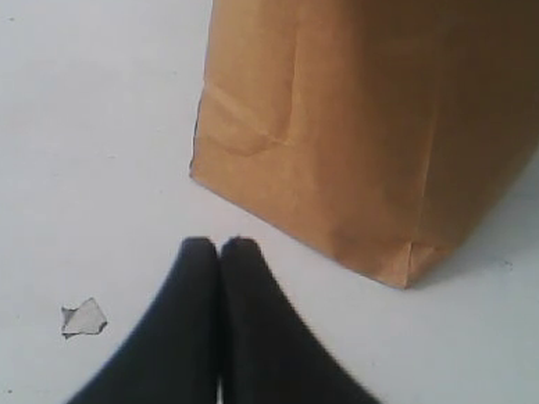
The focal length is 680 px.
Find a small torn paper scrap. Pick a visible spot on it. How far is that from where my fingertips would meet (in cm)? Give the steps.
Where the fingertips would meet: at (219, 287), depth ≈ 12.0 cm
Small torn paper scrap: at (88, 320), depth ≈ 31.4 cm
Ahead = object depth − fingertip depth = 31.4 − 12.0 = 19.4 cm
Right of the fingertips ≈ -5.7 cm
Down from the fingertips ≈ 6.6 cm
Total distance = √(ahead² + right² + down²) = √(19.4² + (-5.7)² + 6.6²) = 21.3 cm
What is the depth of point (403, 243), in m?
0.33
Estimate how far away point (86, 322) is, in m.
0.31
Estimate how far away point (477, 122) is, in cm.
30.3
